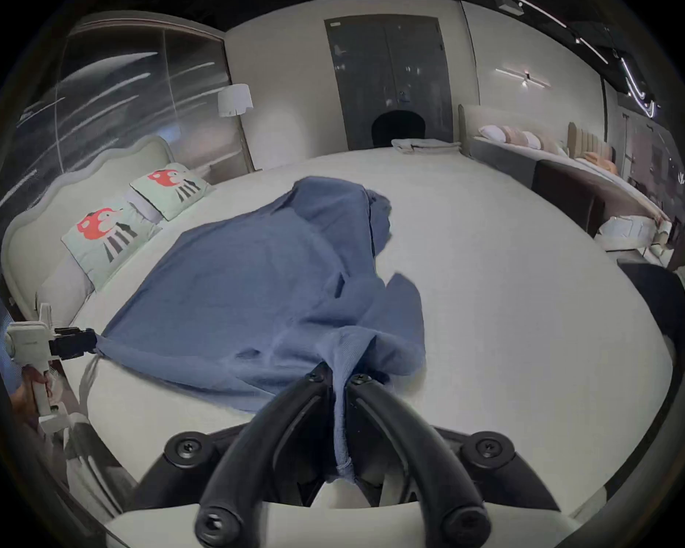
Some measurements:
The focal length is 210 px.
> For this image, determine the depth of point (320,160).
39.1 inches
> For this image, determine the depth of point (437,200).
15.0 inches
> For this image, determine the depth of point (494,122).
67.1 inches
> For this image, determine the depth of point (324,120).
86.2 inches
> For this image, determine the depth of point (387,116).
59.3 inches
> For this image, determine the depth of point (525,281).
7.3 inches
